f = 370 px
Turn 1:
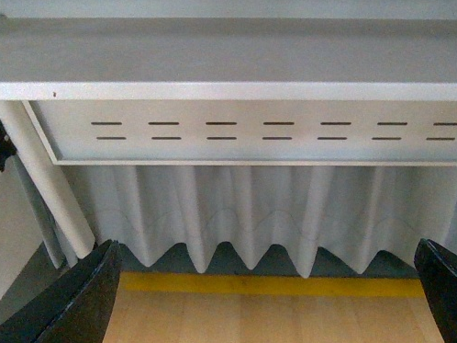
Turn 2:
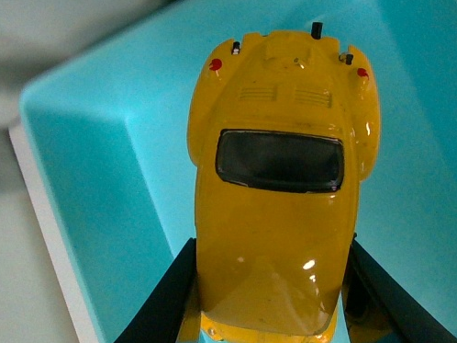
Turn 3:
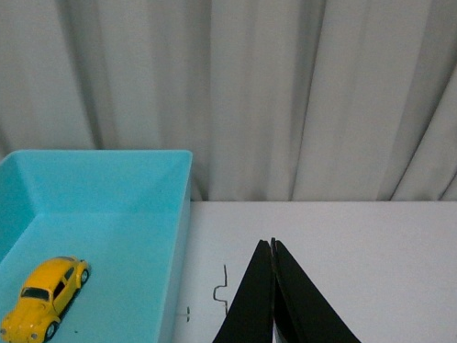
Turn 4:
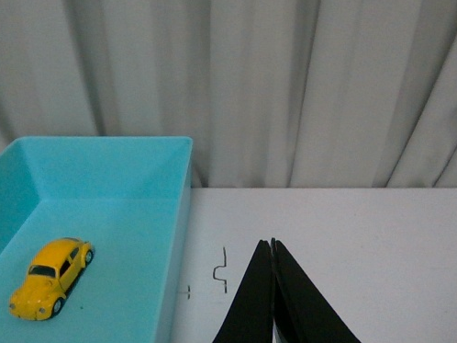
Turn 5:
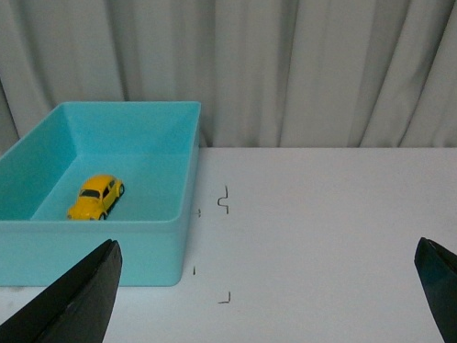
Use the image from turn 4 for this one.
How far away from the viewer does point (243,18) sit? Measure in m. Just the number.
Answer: 0.412
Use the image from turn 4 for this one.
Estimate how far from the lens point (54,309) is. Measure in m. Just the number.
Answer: 0.362
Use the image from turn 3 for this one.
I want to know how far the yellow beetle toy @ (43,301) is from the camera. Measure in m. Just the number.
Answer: 0.352
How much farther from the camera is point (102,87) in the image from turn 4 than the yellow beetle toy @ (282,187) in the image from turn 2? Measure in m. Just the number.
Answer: 0.408
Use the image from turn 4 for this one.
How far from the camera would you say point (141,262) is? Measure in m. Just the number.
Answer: 0.437
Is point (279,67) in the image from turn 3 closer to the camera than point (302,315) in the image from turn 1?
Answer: yes
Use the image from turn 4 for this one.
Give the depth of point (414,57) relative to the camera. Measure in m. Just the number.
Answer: 0.458
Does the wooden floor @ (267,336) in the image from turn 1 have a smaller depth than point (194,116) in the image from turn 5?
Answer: no
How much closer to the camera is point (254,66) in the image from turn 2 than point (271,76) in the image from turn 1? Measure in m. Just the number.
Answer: 0.303
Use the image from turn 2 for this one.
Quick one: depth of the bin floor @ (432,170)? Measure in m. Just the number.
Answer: 0.245
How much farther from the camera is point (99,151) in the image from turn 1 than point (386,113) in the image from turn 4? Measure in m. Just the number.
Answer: 0.093
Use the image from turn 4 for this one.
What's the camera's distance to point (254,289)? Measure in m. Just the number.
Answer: 0.078
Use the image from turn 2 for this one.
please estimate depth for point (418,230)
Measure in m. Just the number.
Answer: 0.252
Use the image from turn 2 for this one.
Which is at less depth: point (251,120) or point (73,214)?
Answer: point (251,120)
